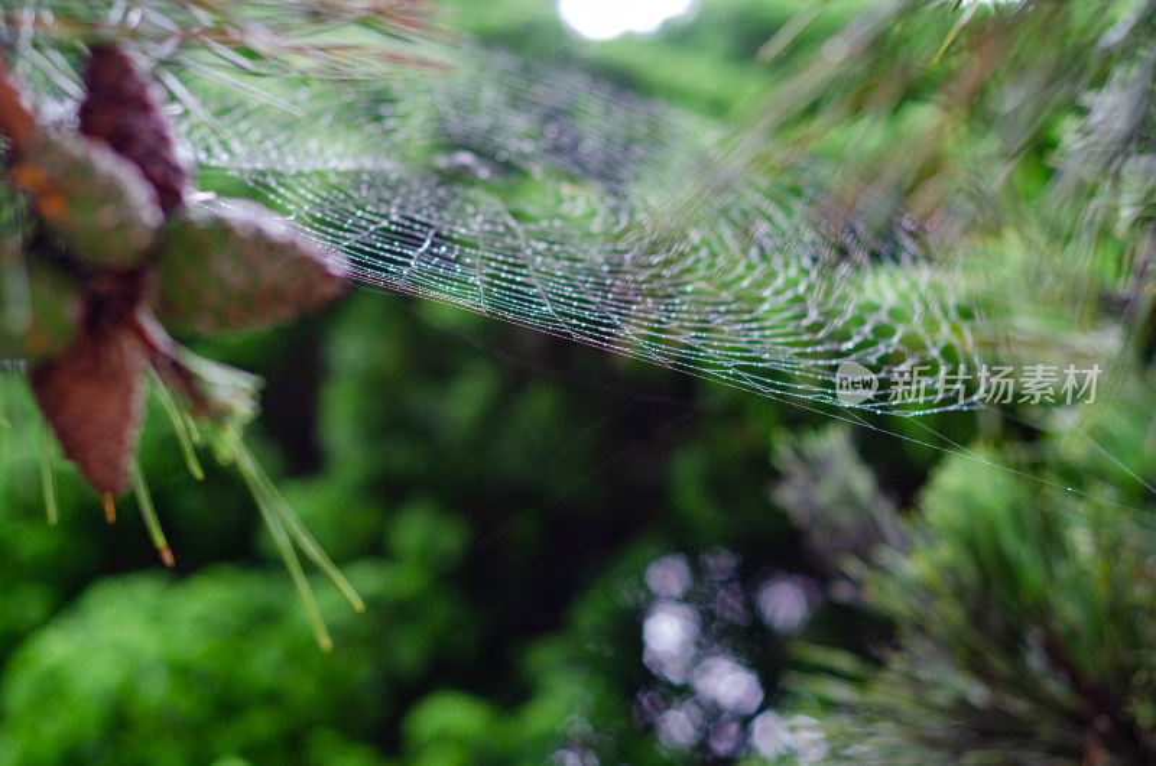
Looking at the brown pine cone at pixel [96, 403] and the pine needle at pixel [281, 539], the camera sits closer to the brown pine cone.
Along the camera's viewing axis, the green pine needle at pixel [151, 516] is 35.4 cm out.
As the crow flies, the pine needle at pixel [281, 539] to the brown pine cone at pixel [96, 403] is 8.8 cm.
